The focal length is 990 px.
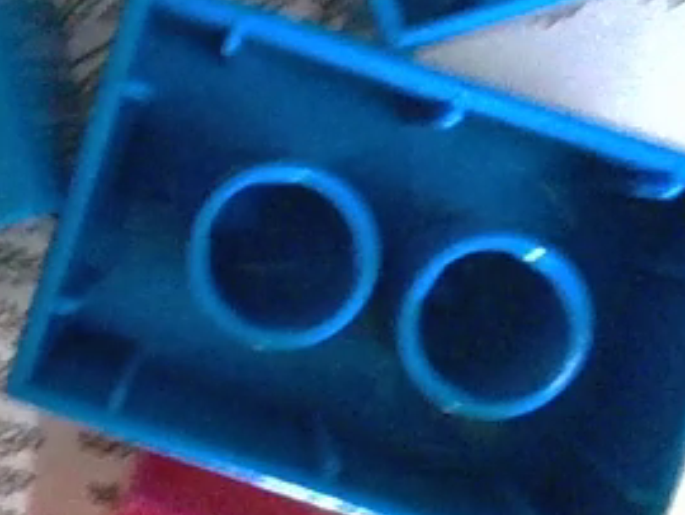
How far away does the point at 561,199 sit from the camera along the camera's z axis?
0.276ft

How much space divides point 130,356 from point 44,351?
0.01m

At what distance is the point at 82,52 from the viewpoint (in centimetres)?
8.8

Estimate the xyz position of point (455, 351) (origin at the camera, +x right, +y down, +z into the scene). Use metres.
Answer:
(0.008, 0.007, 0.078)

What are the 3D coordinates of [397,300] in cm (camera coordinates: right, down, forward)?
(0.4, 0.3, 7.6)

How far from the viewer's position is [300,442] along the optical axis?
0.08m

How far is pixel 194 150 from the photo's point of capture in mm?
82

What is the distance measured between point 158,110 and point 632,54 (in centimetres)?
4.3

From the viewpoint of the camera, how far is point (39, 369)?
7.0 cm

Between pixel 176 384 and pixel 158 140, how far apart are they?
2.0cm

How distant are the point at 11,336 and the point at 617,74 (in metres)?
0.06

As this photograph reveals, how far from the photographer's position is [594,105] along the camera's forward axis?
9.4 cm

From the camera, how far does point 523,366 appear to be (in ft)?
0.24

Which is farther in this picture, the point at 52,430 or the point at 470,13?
the point at 52,430

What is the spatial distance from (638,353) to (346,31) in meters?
0.04

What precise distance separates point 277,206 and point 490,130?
0.061 feet

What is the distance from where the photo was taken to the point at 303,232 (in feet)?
0.26

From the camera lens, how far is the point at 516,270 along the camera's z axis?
7.8 centimetres

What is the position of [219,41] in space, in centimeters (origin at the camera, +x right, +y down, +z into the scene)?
(-1.0, -1.7, 7.6)

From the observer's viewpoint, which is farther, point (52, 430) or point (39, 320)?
point (52, 430)
